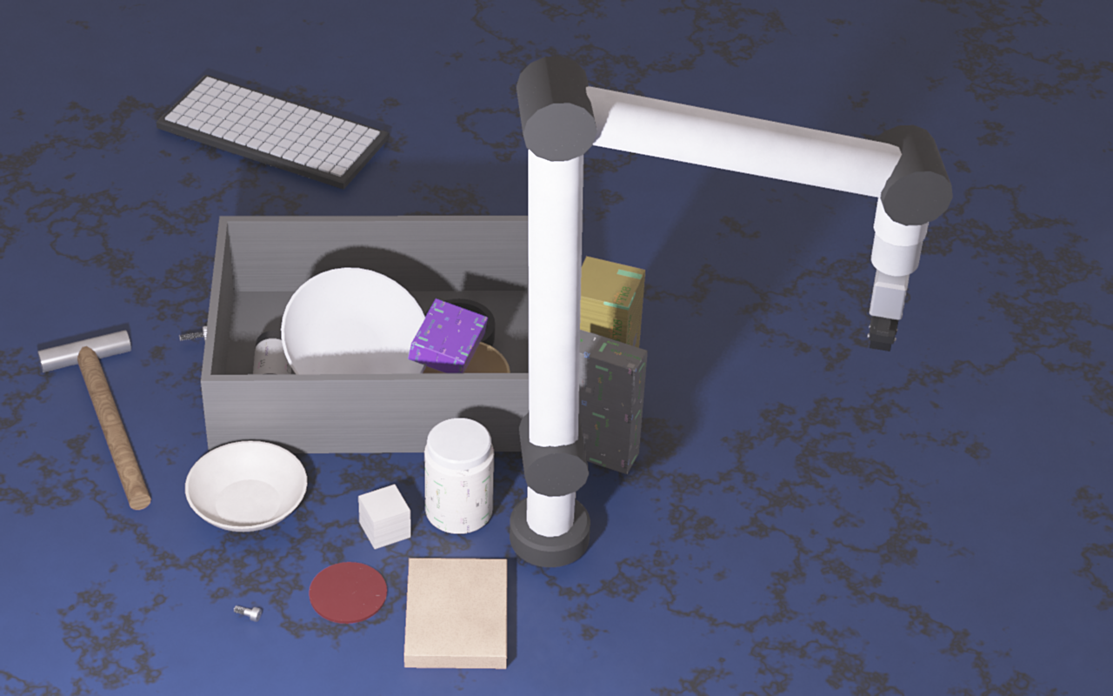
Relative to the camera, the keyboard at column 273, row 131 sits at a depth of 2.97 metres.
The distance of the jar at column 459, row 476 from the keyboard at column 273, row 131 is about 0.80 metres.
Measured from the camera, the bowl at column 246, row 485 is 2.48 metres away.
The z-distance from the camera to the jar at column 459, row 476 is 2.37 metres.
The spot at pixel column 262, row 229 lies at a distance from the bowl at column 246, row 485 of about 0.36 metres.
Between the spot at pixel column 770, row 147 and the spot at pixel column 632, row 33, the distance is 1.18 metres.
